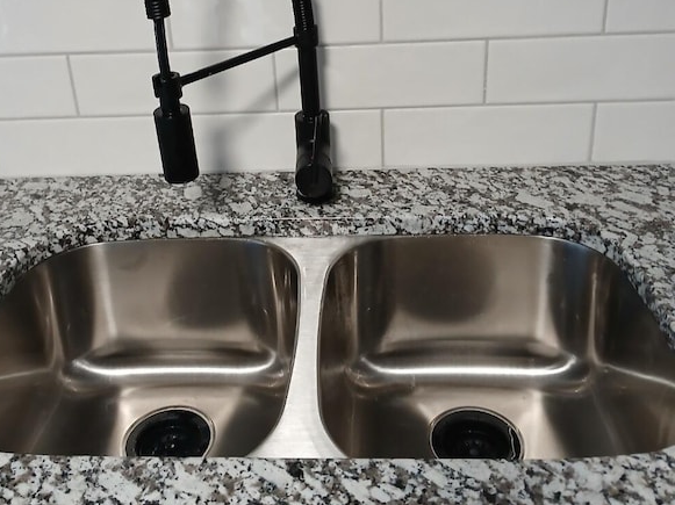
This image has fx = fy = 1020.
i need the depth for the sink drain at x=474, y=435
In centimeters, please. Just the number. 124.9
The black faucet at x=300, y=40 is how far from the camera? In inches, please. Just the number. 49.9
